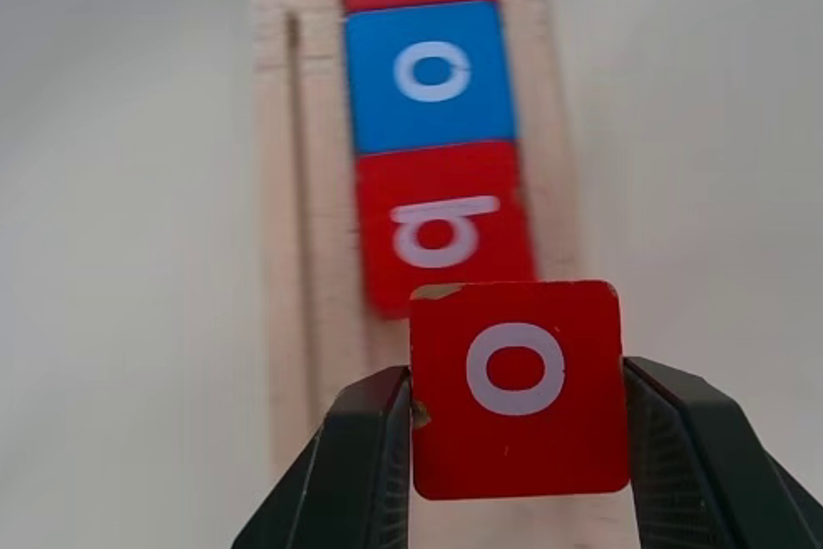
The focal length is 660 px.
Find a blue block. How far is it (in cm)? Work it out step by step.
Position in the image: (429, 66)
Edge pixels: (350, 84), (506, 68)
Span in pixels = √((506 − 350)² + (84 − 68)²) = 157 px
True span ≈ 3.0 cm
Distance from the camera = focal length × true span / span in pixels = 660 × 3.0 / 157 = 12.6 cm
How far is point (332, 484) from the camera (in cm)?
6.8
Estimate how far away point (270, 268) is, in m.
0.122
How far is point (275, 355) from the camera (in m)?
0.119
